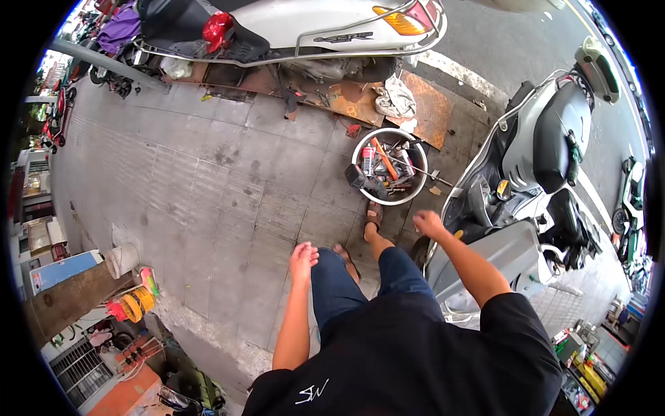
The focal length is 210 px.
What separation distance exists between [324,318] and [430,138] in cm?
109.5

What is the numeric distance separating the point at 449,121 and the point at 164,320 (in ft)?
9.816

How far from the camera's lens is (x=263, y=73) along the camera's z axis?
3.325 ft

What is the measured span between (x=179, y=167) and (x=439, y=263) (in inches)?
69.20

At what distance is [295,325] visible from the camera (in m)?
0.444

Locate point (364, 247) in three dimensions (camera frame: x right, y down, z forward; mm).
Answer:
(180, 245, 1280)

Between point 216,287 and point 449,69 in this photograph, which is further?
point 216,287

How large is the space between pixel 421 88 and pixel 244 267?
1.612 m

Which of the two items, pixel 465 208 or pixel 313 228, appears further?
pixel 313 228

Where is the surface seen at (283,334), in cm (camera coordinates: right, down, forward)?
(-12.2, 29.9, 42.8)

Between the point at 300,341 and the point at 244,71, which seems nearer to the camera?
the point at 300,341

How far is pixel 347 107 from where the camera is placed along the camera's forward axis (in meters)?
1.060

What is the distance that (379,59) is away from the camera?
791mm

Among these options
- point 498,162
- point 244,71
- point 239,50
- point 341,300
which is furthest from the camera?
point 244,71

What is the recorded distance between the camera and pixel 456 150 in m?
1.153

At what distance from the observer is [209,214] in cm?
130.5

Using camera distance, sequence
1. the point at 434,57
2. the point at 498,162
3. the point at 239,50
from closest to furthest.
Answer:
the point at 239,50
the point at 498,162
the point at 434,57

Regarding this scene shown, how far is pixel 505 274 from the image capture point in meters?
0.480

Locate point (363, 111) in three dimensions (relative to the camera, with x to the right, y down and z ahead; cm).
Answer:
(14.7, -51.0, 104.9)

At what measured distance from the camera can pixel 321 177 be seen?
1.237m

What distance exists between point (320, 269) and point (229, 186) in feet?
3.072

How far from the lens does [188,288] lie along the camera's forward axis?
54.23 inches

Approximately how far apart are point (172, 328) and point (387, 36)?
2.687m
